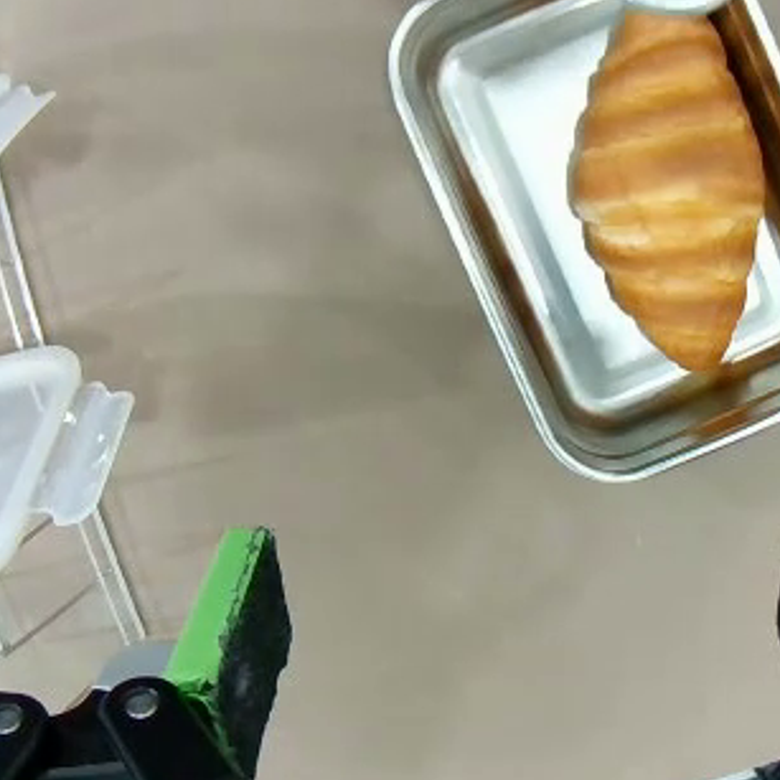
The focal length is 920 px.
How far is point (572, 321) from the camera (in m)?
0.37
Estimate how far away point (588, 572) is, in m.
0.38
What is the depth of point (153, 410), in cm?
38.0
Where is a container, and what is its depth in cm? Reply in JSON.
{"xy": [494, 62], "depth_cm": 35.6}
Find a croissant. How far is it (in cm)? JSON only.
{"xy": [669, 163], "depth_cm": 31.7}
